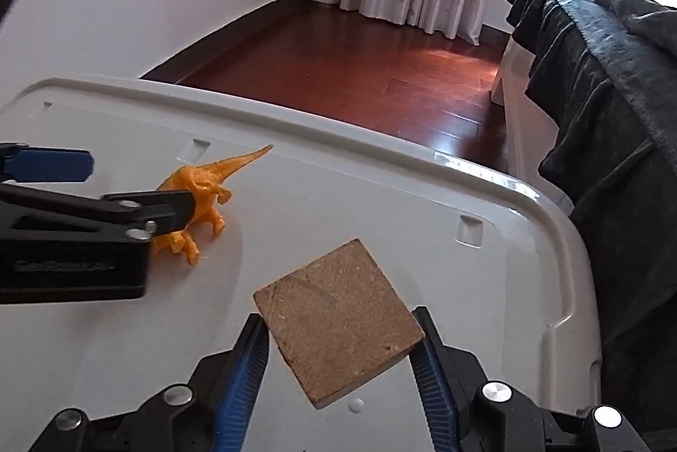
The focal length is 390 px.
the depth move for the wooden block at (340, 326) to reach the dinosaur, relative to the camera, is farther
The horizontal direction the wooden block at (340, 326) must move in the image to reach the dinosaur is left.
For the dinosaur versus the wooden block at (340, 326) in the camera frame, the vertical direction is up.
